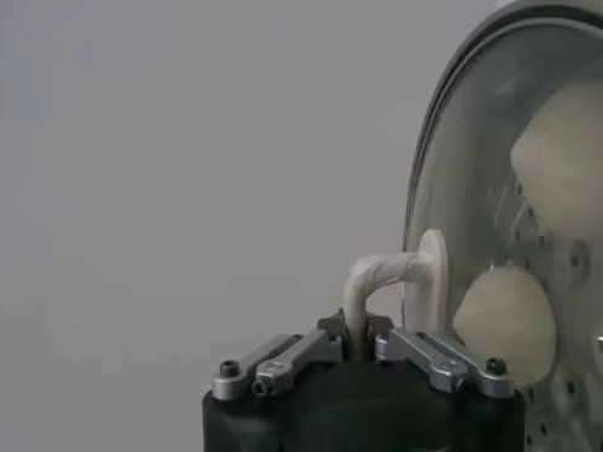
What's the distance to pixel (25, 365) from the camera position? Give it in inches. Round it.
about 19 inches

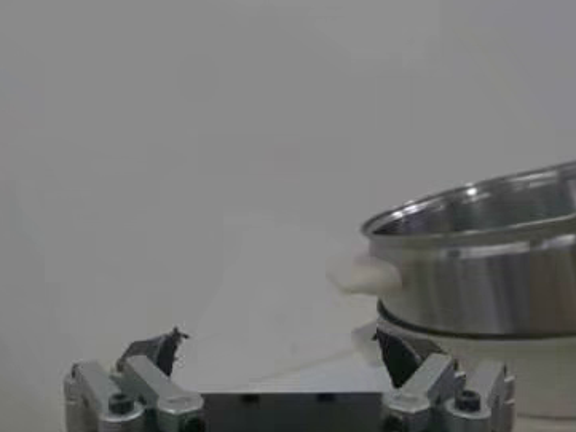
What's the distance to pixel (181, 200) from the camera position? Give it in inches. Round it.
about 27 inches

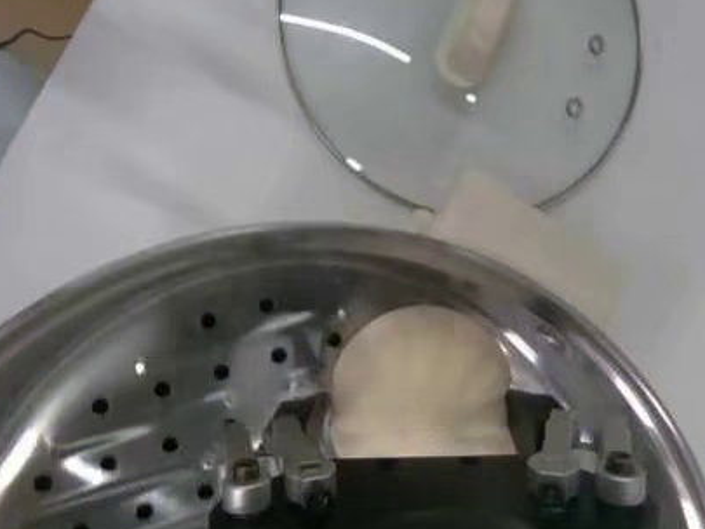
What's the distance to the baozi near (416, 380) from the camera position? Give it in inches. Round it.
about 9 inches

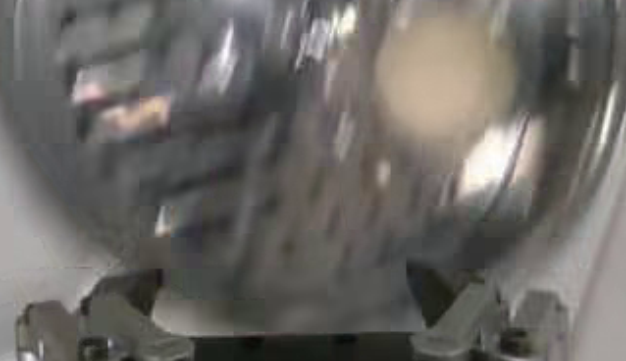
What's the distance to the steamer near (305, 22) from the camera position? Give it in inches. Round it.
about 13 inches

